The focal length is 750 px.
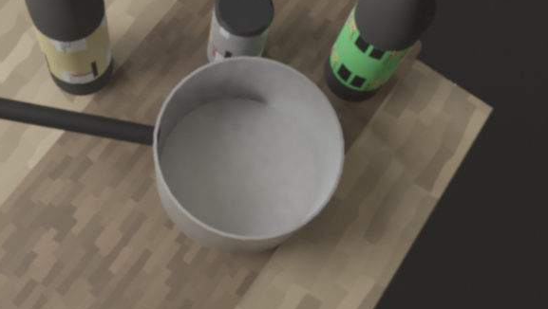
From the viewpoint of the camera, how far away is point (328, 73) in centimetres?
92.3

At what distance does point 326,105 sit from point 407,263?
0.99 metres

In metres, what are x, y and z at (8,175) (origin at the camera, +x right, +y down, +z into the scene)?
(-0.307, 0.024, 0.850)

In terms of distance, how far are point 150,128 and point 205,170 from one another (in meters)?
0.13

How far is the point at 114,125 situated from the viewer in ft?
2.48

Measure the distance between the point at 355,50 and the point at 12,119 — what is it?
0.37m

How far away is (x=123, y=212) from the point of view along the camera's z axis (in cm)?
85.6

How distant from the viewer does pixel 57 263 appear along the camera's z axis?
828 mm

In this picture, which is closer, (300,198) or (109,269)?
(109,269)

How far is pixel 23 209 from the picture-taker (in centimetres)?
83.9

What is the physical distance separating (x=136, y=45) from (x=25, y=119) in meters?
0.23

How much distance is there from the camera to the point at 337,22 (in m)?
0.97

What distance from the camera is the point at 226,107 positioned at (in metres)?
0.91

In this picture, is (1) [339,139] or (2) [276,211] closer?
(1) [339,139]

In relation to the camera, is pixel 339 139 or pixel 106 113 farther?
pixel 106 113

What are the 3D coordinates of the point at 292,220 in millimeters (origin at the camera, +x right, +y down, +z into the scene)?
(22, 77, 879)

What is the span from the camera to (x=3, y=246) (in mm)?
824
